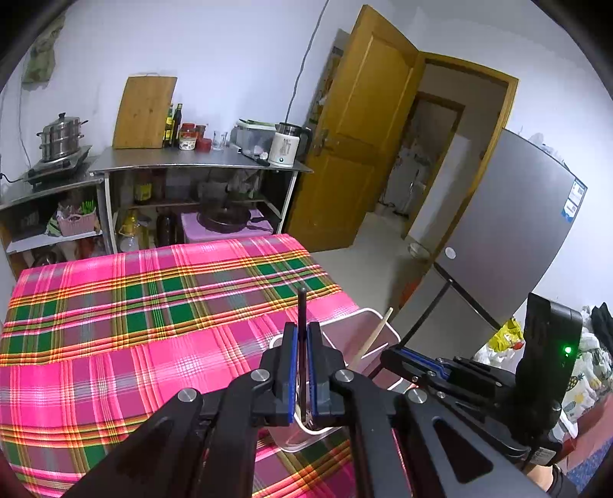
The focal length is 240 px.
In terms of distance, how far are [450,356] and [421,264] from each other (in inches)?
66.62

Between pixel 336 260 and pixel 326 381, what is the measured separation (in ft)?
6.390

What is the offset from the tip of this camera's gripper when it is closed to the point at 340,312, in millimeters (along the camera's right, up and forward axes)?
(74, -55, 336)

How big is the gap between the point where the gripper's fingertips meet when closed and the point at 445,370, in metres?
0.133

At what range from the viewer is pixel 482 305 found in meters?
0.846

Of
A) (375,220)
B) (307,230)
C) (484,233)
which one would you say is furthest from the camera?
(375,220)

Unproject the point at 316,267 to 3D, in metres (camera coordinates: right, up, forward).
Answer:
(0.030, 0.002, 0.574)

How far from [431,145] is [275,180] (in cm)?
279.1

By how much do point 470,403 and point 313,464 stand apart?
22.2 cm

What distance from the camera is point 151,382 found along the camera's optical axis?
0.243 meters

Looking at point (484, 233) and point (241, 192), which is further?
point (241, 192)

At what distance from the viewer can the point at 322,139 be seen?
1292mm

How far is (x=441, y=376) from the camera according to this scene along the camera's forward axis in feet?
0.497

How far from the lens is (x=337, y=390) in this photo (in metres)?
0.076

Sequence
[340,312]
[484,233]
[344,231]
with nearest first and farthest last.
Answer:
[340,312]
[484,233]
[344,231]

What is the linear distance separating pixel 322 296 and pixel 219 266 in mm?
228

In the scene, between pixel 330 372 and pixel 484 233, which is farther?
pixel 484 233

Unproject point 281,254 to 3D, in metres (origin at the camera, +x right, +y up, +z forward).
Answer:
(-0.056, 0.034, 0.580)

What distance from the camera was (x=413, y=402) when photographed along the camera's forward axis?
6.1cm

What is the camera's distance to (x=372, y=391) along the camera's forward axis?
0.070m

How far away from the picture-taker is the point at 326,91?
1189 millimetres

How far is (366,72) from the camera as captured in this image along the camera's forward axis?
107.4 cm

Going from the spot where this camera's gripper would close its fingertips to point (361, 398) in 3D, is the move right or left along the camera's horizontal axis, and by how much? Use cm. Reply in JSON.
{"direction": "right", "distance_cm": 1.9}

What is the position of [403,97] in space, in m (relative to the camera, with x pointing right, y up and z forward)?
(0.774, 1.323, 1.349)

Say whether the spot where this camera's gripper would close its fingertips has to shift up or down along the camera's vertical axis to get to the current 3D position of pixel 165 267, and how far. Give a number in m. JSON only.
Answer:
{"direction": "up", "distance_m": 0.035}

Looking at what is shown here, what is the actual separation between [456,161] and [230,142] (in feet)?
8.086

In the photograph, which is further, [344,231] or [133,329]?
[344,231]
